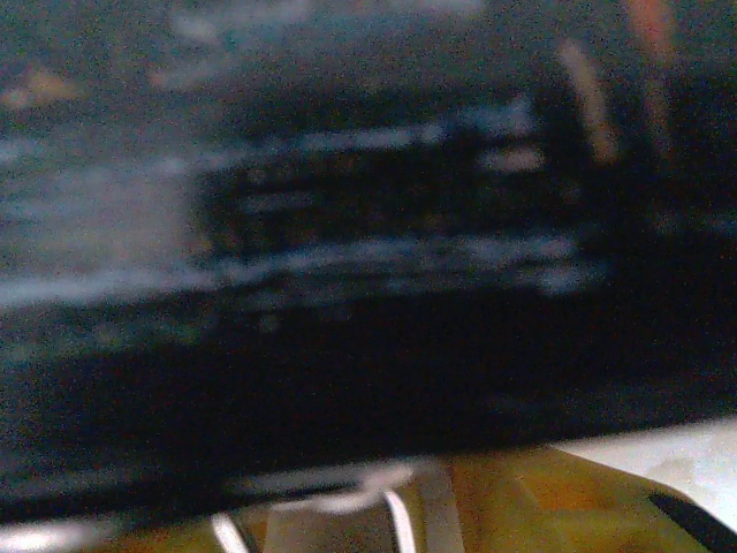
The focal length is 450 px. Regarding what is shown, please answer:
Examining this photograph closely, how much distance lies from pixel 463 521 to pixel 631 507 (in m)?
0.032

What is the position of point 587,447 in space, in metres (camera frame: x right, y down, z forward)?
(0.047, 0.035, 0.094)

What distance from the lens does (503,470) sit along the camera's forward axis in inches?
2.80

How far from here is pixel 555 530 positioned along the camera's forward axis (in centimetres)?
5.7

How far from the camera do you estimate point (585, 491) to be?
6.8cm

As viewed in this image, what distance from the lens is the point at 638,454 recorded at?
0.094 metres

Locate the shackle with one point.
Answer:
(397, 524)

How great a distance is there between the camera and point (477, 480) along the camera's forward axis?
7.6 centimetres

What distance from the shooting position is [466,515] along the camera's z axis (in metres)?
0.081

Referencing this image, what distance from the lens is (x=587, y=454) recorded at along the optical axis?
0.093m

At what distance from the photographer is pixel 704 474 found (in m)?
0.093

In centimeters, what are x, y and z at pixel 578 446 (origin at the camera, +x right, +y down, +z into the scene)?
(4.5, 3.4, 9.3)
